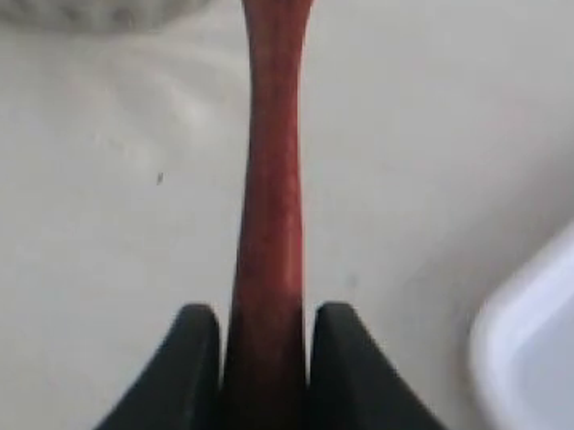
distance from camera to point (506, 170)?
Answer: Approximately 313 mm.
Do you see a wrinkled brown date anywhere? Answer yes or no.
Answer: No.
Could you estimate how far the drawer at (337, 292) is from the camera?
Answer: I can't tell, because I don't see any drawer.
